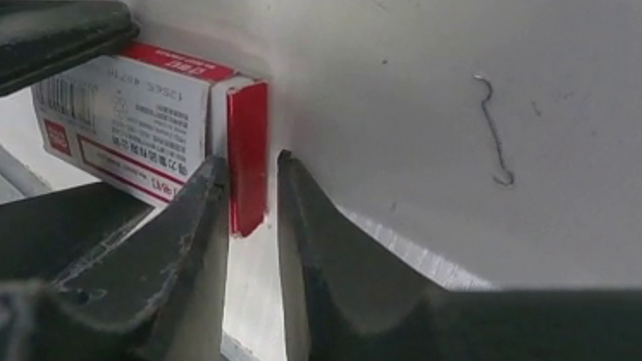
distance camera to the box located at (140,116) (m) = 0.158
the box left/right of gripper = left
